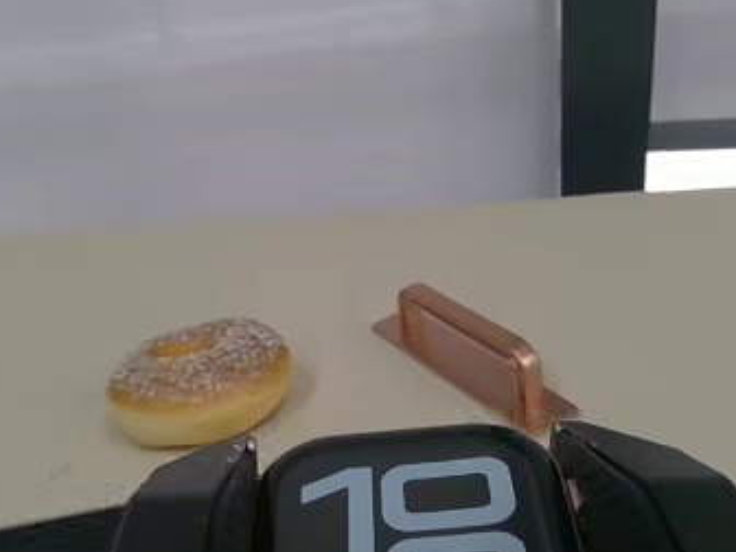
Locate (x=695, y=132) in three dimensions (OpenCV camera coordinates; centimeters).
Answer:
(29.8, -12.9, 82.7)

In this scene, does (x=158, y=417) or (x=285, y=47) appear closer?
(x=158, y=417)

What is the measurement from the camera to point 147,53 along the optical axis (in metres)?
0.817

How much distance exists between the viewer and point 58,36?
2.674ft

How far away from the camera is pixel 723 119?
2.694 feet

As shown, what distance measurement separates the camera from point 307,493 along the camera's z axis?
9.0 cm

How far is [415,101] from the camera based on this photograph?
819 millimetres

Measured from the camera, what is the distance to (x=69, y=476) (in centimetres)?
39.8

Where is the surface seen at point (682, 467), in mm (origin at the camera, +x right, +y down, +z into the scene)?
(28, 17, 78)

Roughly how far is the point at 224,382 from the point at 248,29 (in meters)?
0.478

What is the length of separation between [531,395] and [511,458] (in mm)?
316

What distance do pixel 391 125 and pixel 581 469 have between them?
29.90 inches

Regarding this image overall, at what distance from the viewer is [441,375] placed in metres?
0.444

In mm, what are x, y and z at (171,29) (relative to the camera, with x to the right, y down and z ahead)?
(-181, -224, 807)

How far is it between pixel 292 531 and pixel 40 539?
30mm

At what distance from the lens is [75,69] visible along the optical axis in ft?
2.713

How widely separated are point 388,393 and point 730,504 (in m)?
0.368

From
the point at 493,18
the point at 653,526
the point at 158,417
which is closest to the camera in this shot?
the point at 653,526

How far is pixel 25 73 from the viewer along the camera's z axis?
832 mm

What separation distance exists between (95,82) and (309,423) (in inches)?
21.14

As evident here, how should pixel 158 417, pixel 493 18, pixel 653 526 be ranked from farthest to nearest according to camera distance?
pixel 493 18 → pixel 158 417 → pixel 653 526

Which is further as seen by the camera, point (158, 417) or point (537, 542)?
point (158, 417)

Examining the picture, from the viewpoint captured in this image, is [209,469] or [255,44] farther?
[255,44]
